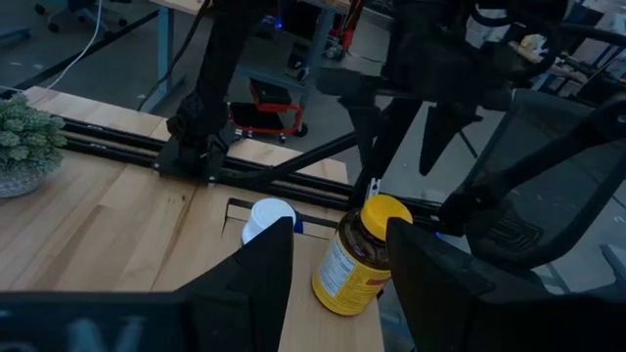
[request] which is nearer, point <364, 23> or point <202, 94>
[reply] Point <202, 94>.
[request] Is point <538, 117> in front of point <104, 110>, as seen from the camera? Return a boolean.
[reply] False
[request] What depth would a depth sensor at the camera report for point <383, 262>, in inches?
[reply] 11.6 in.
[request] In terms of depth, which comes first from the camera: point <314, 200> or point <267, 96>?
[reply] Point <314, 200>.
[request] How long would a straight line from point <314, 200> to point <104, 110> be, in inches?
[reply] 20.9 in.
